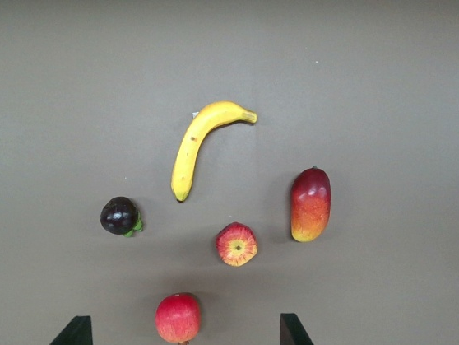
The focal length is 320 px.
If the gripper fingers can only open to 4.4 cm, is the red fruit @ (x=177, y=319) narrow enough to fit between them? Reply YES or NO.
NO.

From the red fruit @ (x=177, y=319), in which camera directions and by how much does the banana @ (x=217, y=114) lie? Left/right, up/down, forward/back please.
6.4 cm right; 32.4 cm up; 0.4 cm back.

